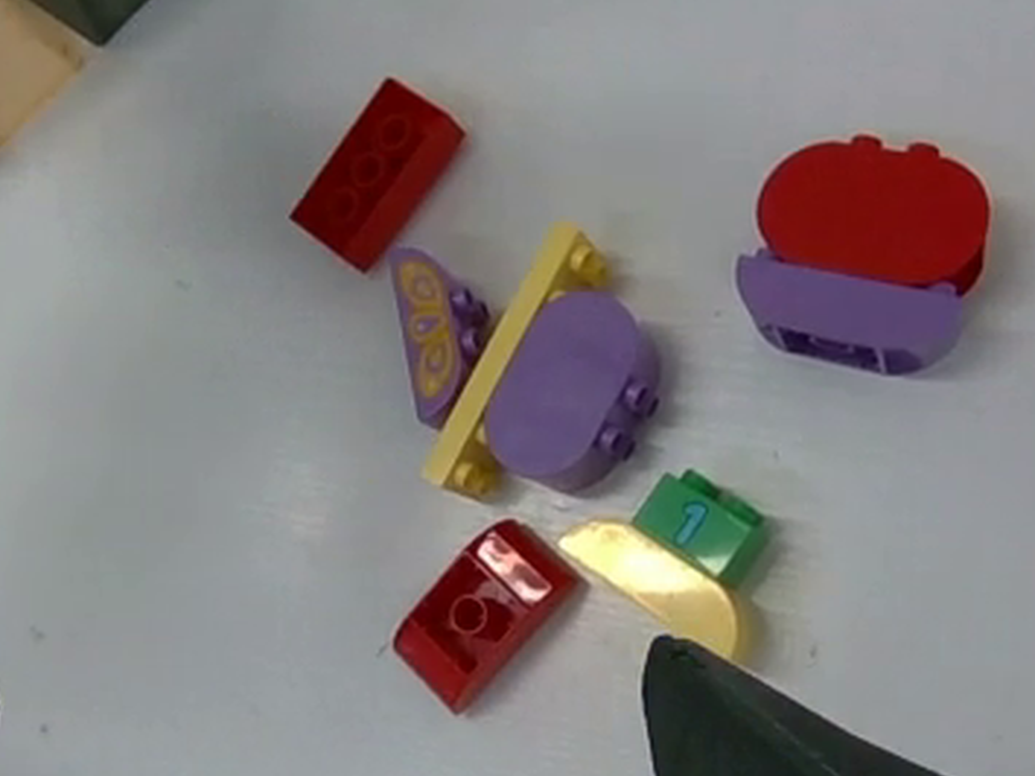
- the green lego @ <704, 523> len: 3.8 centimeters
